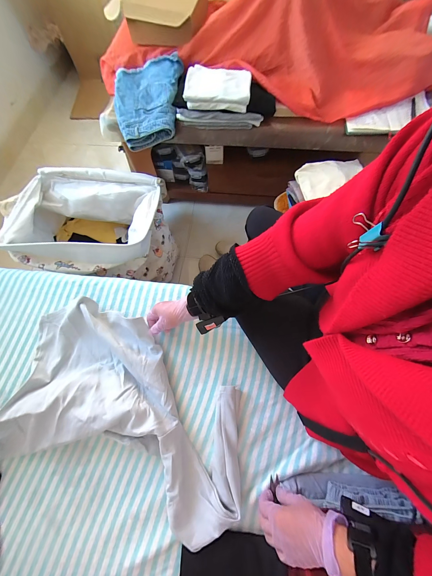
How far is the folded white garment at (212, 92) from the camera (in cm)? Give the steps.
Endpoints: (183, 89), (250, 89)
Physical size: about 23.1 cm
Size in pixels = 250 - 183 = 67 px
Focal length: about 220 px
Depth = focal length * physical size / size in pixels = 220 * 23.1 / 67 = 75.9 cm
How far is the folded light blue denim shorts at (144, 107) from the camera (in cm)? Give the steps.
Endpoints: (148, 61), (148, 148)
Physical size: about 33.5 cm
Size in pixels = 148 - 61 = 87 px
Depth = focal length * physical size / size in pixels = 220 * 33.5 / 87 = 84.7 cm
